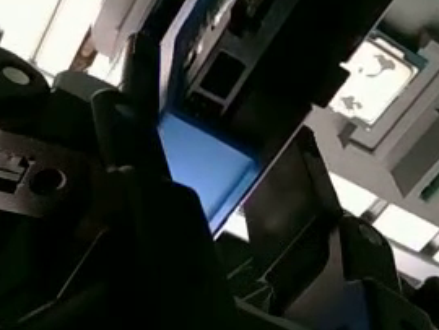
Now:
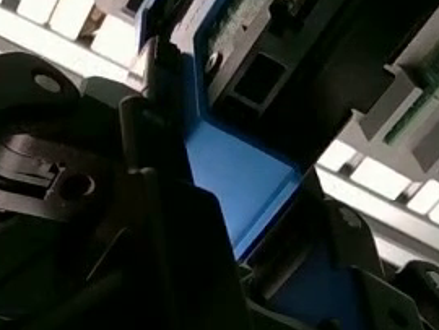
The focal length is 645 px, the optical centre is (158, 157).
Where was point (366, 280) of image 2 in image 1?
on the gripper
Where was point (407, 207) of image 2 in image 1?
[434, 259]
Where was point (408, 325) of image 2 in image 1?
on the gripper
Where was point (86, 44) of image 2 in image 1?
hidden
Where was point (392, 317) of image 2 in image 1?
on the gripper
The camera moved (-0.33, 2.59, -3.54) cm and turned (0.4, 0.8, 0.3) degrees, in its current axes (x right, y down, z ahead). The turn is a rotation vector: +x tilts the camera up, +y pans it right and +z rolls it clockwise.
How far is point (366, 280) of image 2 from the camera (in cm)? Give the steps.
Match in image 1: it moves with the camera, so can't triangulate
Depth by eye ≈ 10.2 cm
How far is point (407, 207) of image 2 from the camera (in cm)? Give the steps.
Match in image 1: (434, 259)
Lens distortion: small
With the camera's turn undone = (434, 259) rotated by (-0.4, -0.8, -0.3) degrees = (424, 262)
Shift in y = 262 - 207 = 55 px
Pixels from centre = 262 - 157 = 105 px
Depth = (focal length · move down - pixels from centre · move ahead) / shift = (645 · 2.59 - 105 · (-3.54)) / 55 = (1670.55 - (-371.7)) / 55 = 2042.25 / 55 = 37.1 cm
